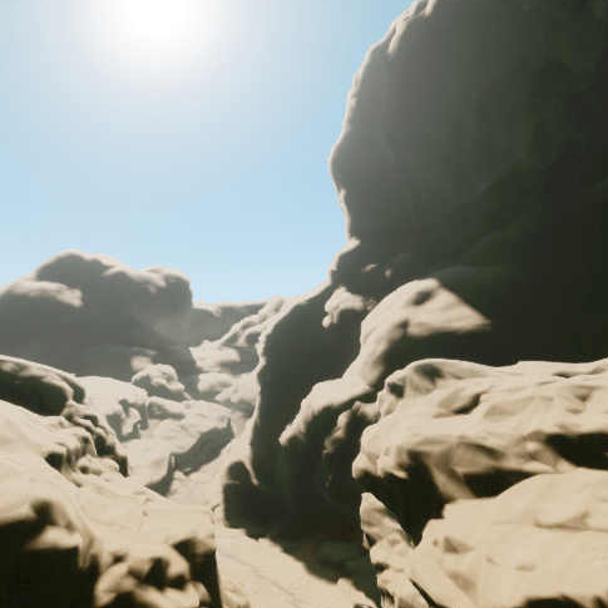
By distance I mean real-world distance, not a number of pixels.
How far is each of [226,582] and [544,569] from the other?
25.8 ft

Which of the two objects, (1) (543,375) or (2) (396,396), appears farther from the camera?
(2) (396,396)

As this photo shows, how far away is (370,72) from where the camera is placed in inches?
1528

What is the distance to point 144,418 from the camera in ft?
167

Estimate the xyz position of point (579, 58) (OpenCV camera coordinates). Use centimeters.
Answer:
(1913, -1701, 3135)

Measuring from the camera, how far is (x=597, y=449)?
10.2m

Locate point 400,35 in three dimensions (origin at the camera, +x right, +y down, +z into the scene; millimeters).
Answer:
(7485, -21188, 34548)

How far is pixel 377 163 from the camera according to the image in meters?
39.3

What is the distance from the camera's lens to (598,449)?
10201 mm

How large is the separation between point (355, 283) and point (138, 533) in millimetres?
28900

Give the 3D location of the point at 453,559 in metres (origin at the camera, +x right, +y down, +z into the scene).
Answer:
(3.38, 5.88, 9.07)

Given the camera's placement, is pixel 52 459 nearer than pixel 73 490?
No

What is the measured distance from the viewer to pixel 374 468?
524 inches

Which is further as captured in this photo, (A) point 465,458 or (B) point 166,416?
(B) point 166,416

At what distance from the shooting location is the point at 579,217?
2695 centimetres

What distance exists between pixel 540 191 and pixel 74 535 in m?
34.6

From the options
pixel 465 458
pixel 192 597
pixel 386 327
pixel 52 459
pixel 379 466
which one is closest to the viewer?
pixel 192 597

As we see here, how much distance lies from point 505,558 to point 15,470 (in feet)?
32.3

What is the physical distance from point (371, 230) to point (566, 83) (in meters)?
16.7

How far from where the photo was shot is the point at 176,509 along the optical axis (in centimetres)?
1117

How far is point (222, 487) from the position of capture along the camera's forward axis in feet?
130

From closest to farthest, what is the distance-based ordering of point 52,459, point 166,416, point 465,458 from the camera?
1. point 52,459
2. point 465,458
3. point 166,416

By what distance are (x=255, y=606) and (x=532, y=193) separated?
3217cm
